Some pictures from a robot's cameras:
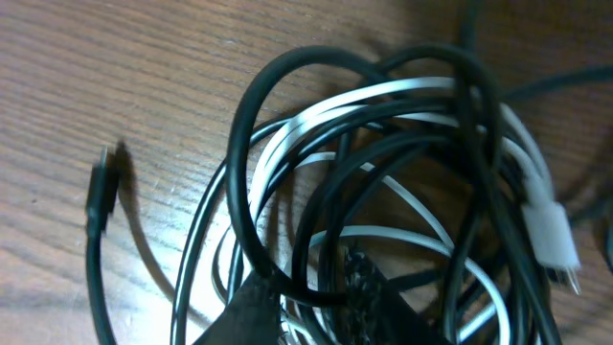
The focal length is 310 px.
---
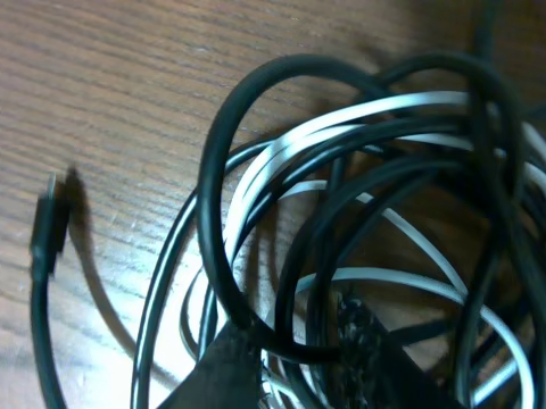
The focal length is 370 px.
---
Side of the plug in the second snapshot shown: left.
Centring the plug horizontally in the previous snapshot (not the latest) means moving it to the right.
